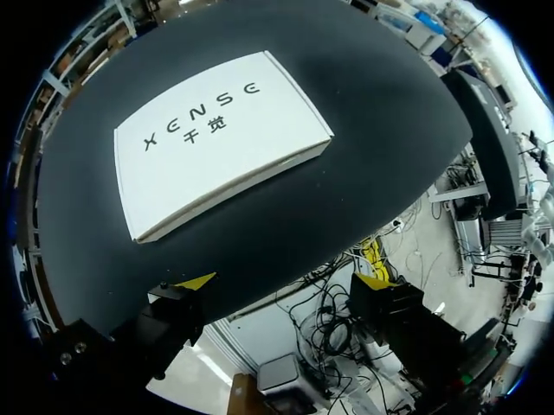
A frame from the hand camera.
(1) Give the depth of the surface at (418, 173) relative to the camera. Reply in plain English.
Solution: The surface at (418, 173) has a depth from the camera of 0.197 m.
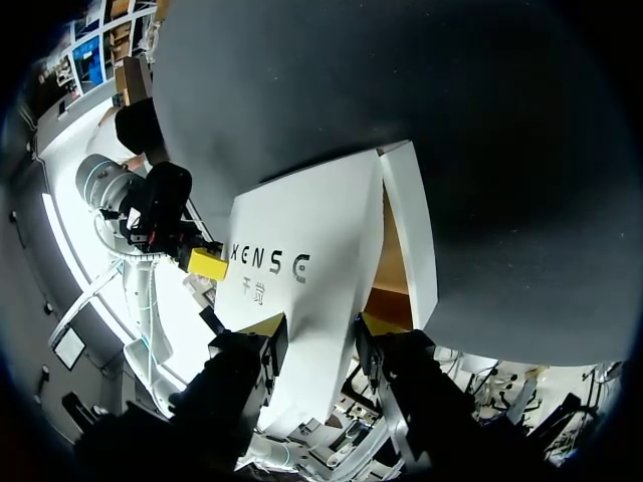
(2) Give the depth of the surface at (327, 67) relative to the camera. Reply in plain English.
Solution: The surface at (327, 67) has a depth from the camera of 0.112 m.
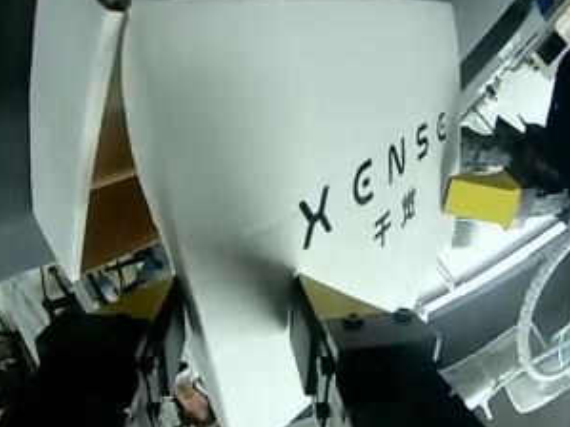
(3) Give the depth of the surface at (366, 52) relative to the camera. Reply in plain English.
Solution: The surface at (366, 52) has a depth from the camera of 0.122 m.
